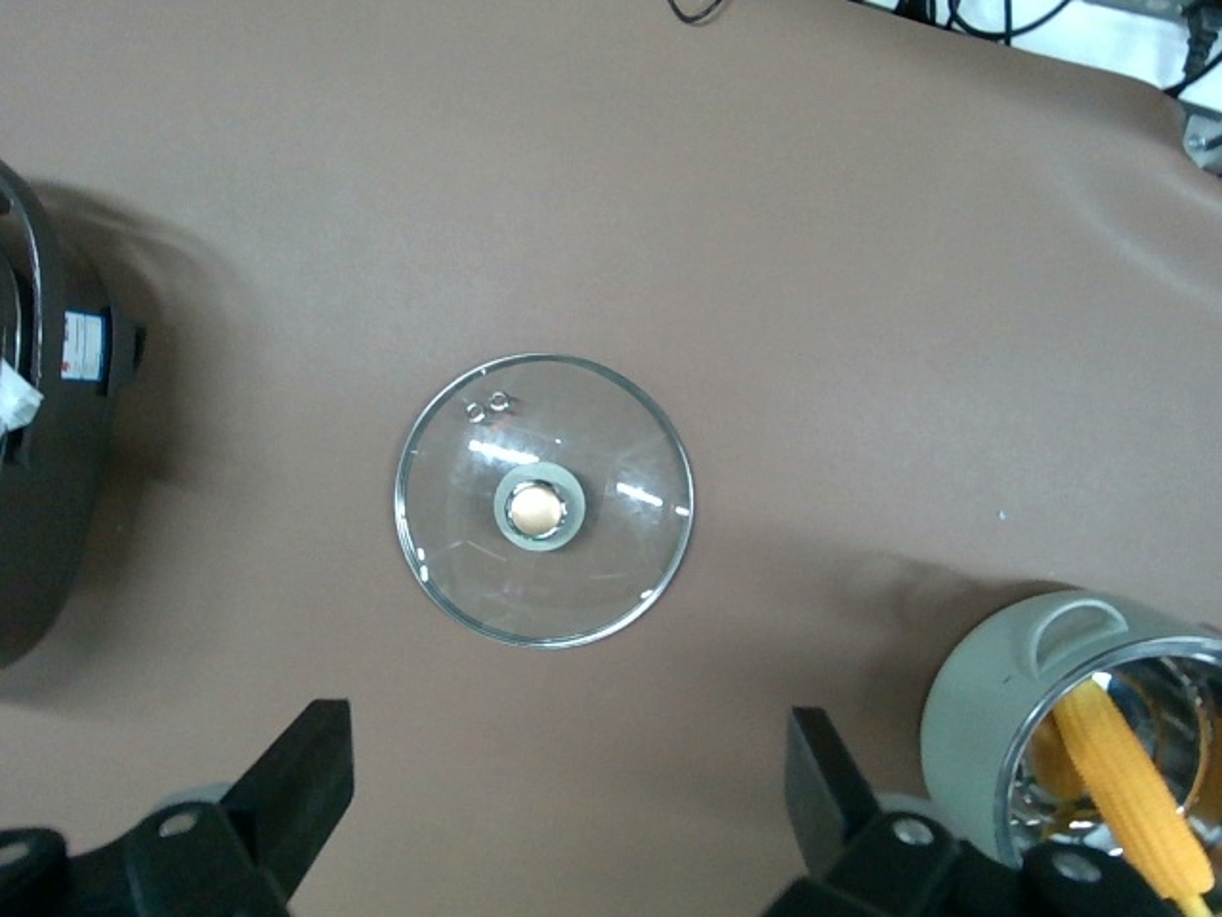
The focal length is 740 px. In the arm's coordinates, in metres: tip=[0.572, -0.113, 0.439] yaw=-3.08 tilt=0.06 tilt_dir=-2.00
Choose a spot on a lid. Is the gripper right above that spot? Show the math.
Lid: at (545, 503)
Going straight down, the gripper lands at: (591, 522)
Gap right in the picture ≈ -0.034 m
Gap up in the picture ≈ 0.021 m
Picture right, in the arm's axes = (cos(yaw), sin(yaw)) = (cos(-3.08), sin(-3.08)) = (-0.998, -0.062)
Picture up, in the arm's axes = (-sin(yaw), cos(yaw)) = (0.062, -0.998)
Move = gap right × picture right + gap up × picture up = -0.034 × (-0.998, -0.062) + 0.021 × (0.062, -0.998) = (0.035, -0.019) m
New position = tip + move = (0.572, -0.113) + (0.035, -0.019) = (0.607, -0.132) m
Distance to move = √(0.035² + (-0.019)²) = 0.040 m
Lined up (within 0.02 m)? 0.040 ≥ 0.02, so no
